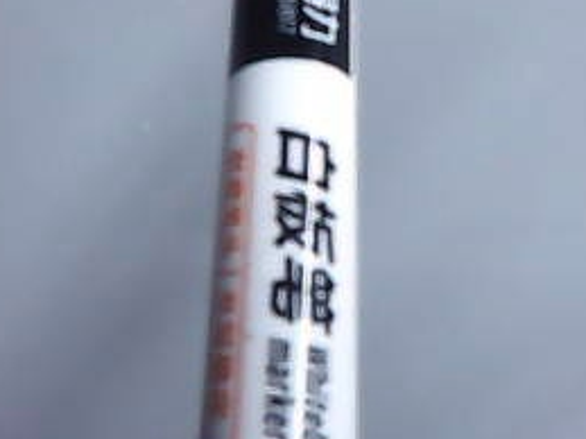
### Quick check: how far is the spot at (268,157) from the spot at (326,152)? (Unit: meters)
0.007 m

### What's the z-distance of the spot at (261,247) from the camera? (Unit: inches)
4.2 in

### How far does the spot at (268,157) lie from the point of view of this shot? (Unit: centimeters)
11.0 cm

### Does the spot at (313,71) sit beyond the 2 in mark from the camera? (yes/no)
yes

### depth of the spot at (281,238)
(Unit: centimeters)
10.6 cm

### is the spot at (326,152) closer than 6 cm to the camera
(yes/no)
no

